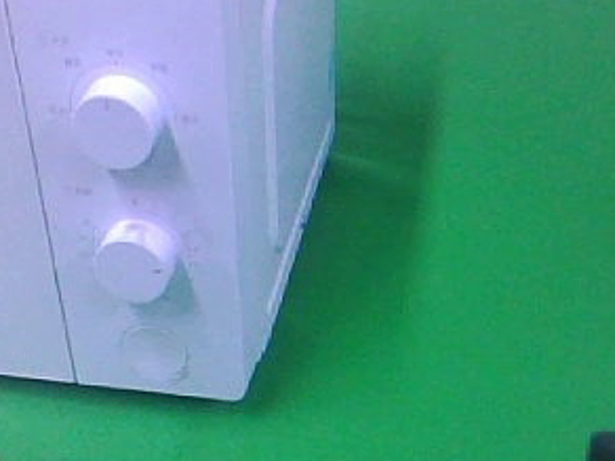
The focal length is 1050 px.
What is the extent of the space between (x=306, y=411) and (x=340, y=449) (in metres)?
0.031

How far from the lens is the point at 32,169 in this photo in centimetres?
47.1

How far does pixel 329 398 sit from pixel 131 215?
158mm

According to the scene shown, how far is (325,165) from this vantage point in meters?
0.746

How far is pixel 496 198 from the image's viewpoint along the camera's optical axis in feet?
2.359

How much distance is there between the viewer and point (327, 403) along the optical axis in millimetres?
558

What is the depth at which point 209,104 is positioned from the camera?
0.438 m

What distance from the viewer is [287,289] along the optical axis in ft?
2.075

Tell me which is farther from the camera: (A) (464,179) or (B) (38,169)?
(A) (464,179)

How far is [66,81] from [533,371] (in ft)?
0.989

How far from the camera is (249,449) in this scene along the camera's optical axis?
52.9 cm

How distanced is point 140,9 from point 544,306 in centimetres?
32.4

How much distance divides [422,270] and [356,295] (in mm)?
49

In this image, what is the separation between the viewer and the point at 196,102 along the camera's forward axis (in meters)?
0.438

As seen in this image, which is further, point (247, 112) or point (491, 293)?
point (491, 293)

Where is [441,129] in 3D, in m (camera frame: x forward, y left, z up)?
(0.790, -0.100, 0.075)

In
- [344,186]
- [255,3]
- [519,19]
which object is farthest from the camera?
[519,19]

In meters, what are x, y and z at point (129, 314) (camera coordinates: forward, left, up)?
(0.510, 0.087, -0.041)

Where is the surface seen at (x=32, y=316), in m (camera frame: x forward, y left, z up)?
(0.521, 0.137, -0.043)

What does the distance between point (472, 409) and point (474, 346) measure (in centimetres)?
5.0

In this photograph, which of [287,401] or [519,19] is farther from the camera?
[519,19]

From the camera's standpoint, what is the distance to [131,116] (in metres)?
0.430

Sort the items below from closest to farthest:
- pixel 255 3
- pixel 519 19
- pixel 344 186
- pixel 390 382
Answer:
pixel 255 3
pixel 390 382
pixel 344 186
pixel 519 19
